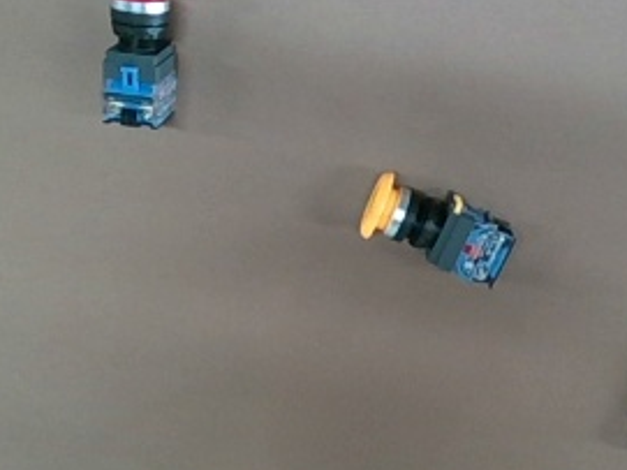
Please verify whether the lens is less than 130 centimetres from the spot at pixel column 218, row 281.
A. No
B. Yes
B
What's the z-distance of the spot at pixel column 10, row 160 from the camera?
A. 26.8 centimetres
B. 52.7 centimetres
B
When you look at this picture and think about how far things are from the camera, which would you say is nearer, the spot at pixel column 336, row 112 or the spot at pixel column 24, row 373?
A. the spot at pixel column 336, row 112
B. the spot at pixel column 24, row 373
A
